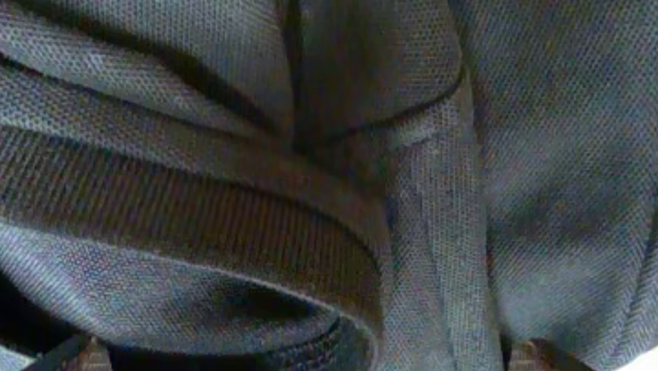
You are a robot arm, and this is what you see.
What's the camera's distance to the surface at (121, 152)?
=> about 9.4 centimetres
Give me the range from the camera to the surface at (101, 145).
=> about 9.3 centimetres
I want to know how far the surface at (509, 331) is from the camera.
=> about 15.0 centimetres
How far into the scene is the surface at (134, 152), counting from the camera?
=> about 9.4 centimetres
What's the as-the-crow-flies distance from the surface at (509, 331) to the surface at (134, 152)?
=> about 10.3 centimetres
